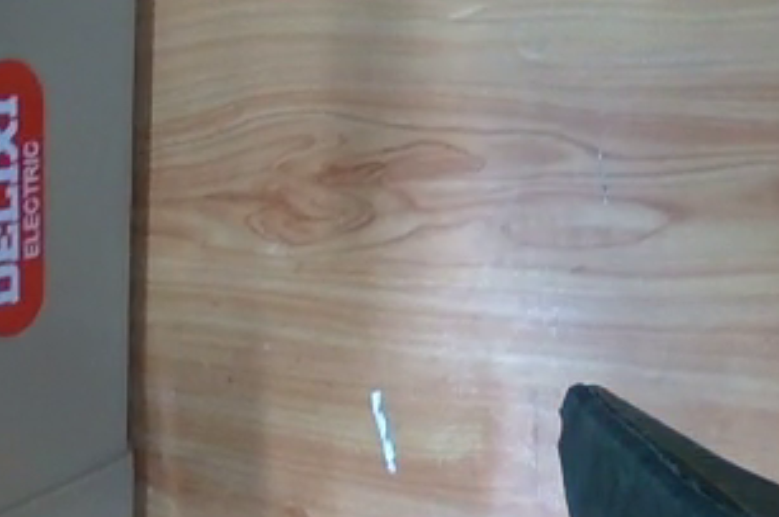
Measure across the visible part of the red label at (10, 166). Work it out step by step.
Real size ≈ 7.9 cm
Opposite edges: (10, 62), (10, 335)
Size in pixels = 335 - 62 = 273 px
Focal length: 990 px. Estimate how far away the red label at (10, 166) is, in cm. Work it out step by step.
Distance from the camera = focal length · real size / size in pixels = 990 · 7.9 / 273 = 28.6 cm
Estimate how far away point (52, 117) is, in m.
0.289
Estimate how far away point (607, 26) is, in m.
0.250
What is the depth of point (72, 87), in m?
0.295
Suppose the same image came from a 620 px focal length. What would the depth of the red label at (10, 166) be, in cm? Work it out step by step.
Distance from the camera = focal length · real size / size in pixels = 620 · 7.9 / 273 = 17.9 cm
